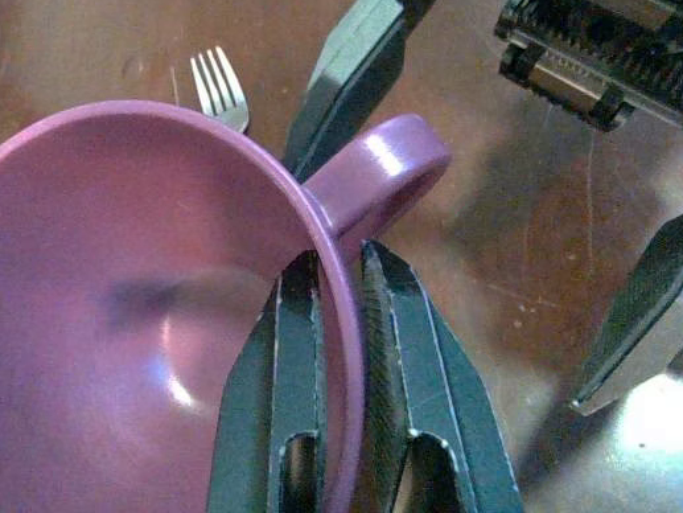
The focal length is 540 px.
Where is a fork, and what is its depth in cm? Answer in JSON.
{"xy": [219, 93], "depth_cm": 30.9}
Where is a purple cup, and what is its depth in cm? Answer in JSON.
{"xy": [90, 280], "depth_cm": 14.1}
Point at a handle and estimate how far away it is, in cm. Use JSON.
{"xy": [389, 165], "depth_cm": 9.7}
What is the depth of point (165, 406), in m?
0.147
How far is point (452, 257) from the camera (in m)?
0.220
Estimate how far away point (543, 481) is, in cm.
17.3
